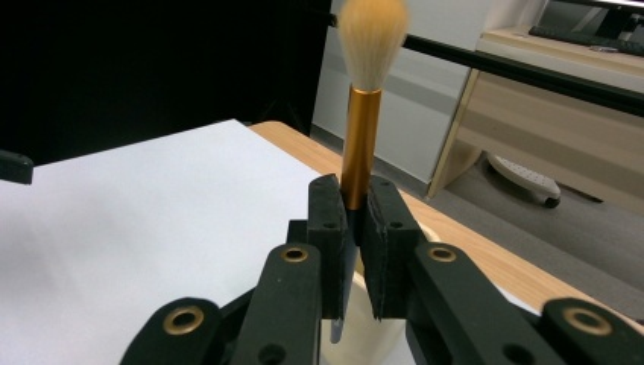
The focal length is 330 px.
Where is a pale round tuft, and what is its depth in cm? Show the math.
Position in the image: (372, 19)
Edges: (342, 45), (400, 45)
Apparent span = 400 - 342 = 58 px
Actual span ≈ 1.3 cm
Depth = focal length * actual span / apparent span = 330 * 1.3 / 58 = 7.4 cm
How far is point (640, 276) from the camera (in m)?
1.31
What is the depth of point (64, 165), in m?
0.42
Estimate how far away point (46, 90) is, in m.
0.85
